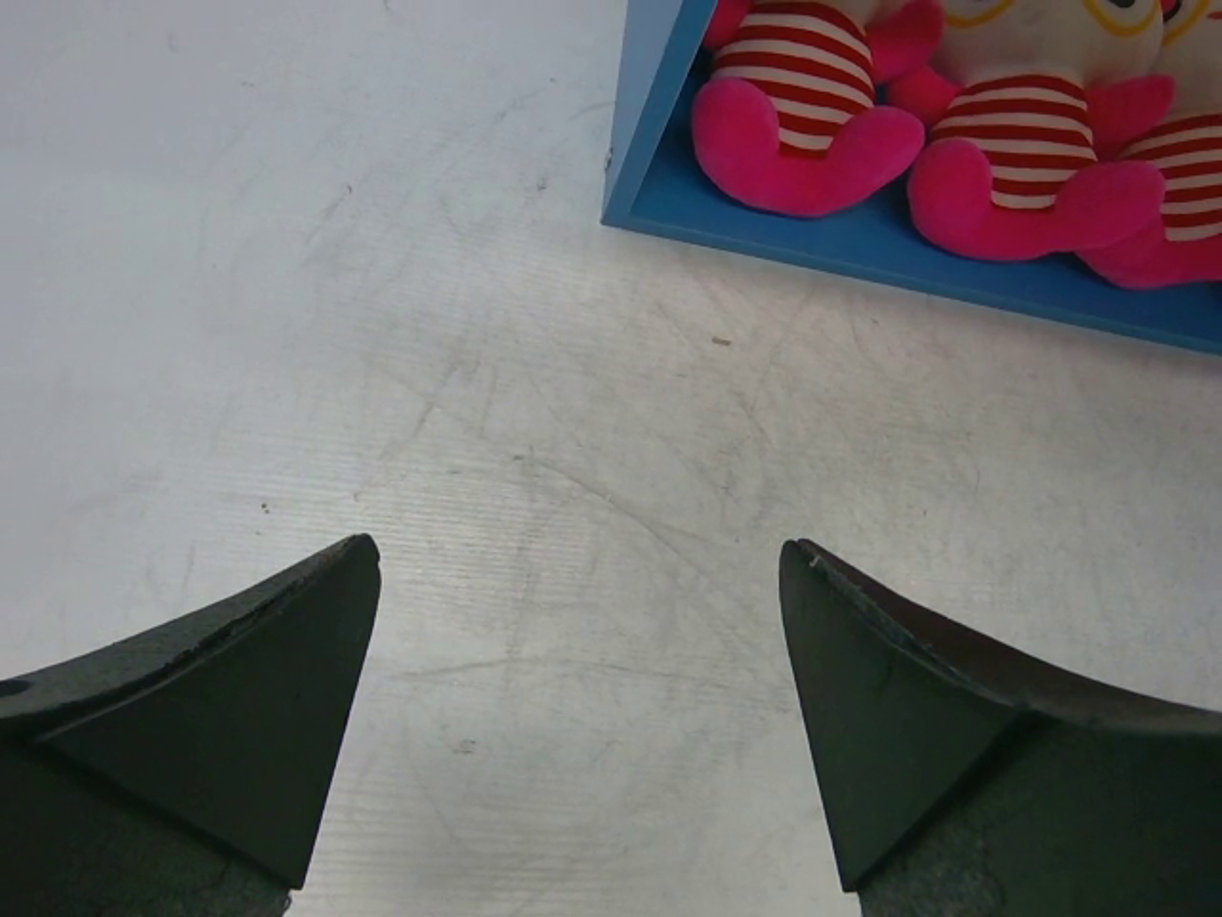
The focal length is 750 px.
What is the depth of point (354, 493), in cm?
33.8
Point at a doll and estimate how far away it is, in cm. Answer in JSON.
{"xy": [1037, 86], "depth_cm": 36.2}
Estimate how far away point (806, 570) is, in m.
0.13
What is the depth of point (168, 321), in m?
0.34
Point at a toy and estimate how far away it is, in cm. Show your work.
Pixel: (791, 132)
Endpoints: (694, 108), (892, 108)
Size in pixels = 892 − 694 = 198 px
True size ≈ 9.1 cm
Distance = focal length × true size ÷ size in pixels = 750 × 9.1 ÷ 198 = 34.5 cm
